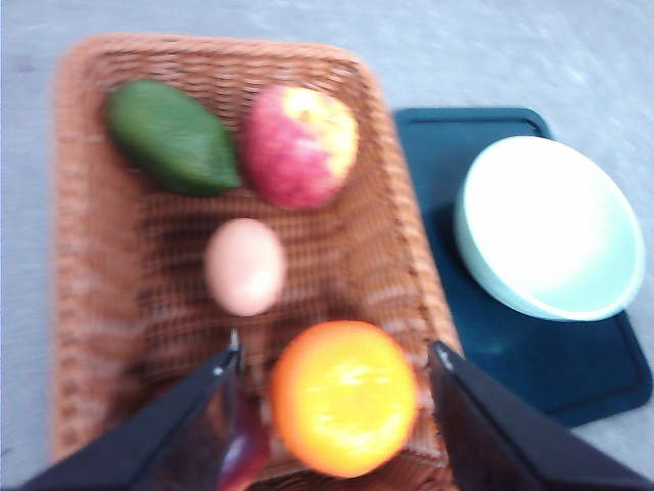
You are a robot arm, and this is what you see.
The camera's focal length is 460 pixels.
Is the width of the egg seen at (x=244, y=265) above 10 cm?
No.
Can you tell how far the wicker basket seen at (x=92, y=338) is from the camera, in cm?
I'd estimate 21.8 cm.
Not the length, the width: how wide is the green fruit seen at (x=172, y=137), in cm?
5.1 cm wide.
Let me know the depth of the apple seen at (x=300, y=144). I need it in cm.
Around 26.6 cm.
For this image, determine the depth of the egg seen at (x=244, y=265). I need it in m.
The depth is 0.260 m.
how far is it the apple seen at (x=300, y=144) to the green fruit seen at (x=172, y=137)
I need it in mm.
About 73 mm.
